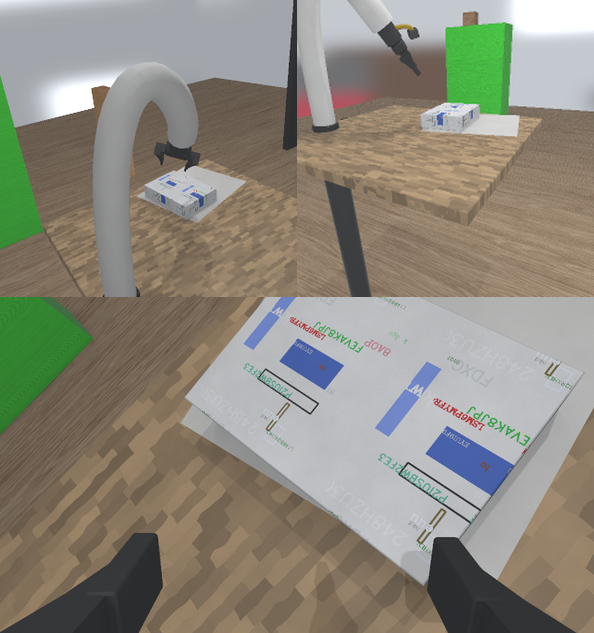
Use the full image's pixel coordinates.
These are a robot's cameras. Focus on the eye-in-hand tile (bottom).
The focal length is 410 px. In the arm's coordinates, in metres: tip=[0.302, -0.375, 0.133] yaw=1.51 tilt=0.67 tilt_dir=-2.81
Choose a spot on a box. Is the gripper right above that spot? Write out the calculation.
Box: pixel (384, 411)
Going straight down, the gripper lands at: (378, 580)
Offset right in the image ≈ 0.013 m
Offset up in the image ≈ 0.100 m
Image right, in the arm's axes = (cos(yaw), sin(yaw)) = (cos(1.51), sin(1.51)) = (0.061, 0.998)
Image up, in the arm's axes = (-sin(yaw), cos(yaw)) = (-0.998, 0.061)
Move = offset right × image right + offset up × image up = 0.013 × (0.061, 0.998) + 0.100 × (-0.998, 0.061) = (-0.099, 0.019) m
Goal = tip + move = (0.302, -0.375) + (-0.099, 0.019) = (0.203, -0.356) m
Distance to move = √((-0.099)² + 0.019²) = 0.101 m
Lined up (within 0.02 m)? 0.101 ≥ 0.02, so no
